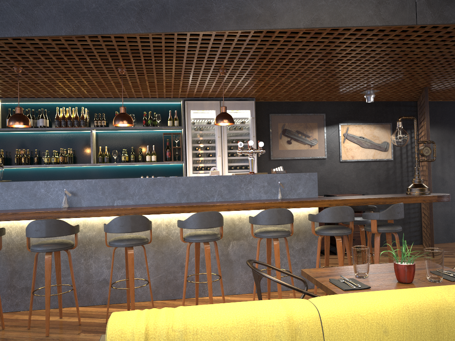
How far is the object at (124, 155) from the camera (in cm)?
638.7
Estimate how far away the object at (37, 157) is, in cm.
630.4
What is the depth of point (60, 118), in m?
6.304
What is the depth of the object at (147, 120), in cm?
659.2
